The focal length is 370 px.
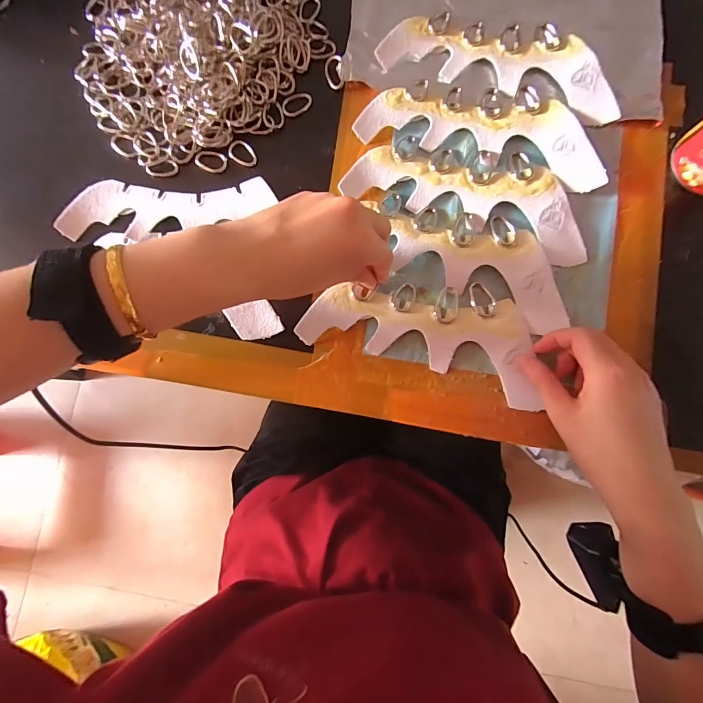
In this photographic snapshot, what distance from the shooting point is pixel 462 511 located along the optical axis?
43.8cm

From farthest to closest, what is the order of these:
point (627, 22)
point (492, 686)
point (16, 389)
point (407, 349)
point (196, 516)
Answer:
point (196, 516)
point (627, 22)
point (407, 349)
point (492, 686)
point (16, 389)

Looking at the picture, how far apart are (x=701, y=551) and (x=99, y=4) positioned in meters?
0.676

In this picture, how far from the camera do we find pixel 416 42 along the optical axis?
1.145 feet

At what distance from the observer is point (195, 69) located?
32.8 centimetres

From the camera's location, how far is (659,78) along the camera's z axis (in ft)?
1.117

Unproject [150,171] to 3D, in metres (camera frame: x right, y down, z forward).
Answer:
(-0.185, -0.166, 0.343)

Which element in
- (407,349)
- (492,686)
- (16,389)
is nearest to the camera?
(16,389)

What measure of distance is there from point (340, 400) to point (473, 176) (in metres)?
0.233

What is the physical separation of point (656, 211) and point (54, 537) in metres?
1.432

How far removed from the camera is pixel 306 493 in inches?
16.65

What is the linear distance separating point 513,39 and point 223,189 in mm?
307

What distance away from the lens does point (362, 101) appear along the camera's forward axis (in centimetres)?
34.9

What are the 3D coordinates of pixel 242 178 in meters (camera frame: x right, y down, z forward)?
(-0.100, -0.159, 0.340)

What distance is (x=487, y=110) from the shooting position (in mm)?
342

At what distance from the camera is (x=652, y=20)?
0.351 metres

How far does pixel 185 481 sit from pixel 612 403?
1.048 meters

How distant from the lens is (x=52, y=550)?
1.003 meters

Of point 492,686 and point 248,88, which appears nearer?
point 492,686

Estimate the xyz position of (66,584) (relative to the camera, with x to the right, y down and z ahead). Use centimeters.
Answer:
(-75.5, 61.5, 98.3)

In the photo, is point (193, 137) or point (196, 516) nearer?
point (193, 137)

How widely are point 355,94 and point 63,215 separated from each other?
0.287 meters

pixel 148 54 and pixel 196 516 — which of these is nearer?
pixel 148 54
